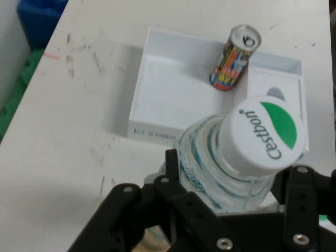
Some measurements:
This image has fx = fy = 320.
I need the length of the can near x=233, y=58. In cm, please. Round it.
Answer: I'd put the can near x=233, y=58 at 14 centimetres.
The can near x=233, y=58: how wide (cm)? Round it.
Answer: 5 centimetres, roughly.
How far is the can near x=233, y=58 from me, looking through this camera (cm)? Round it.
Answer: 55 centimetres or so.
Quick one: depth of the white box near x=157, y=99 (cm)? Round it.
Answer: Estimated at 61 centimetres.
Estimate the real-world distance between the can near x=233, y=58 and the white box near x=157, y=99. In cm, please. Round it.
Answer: My estimate is 16 centimetres.
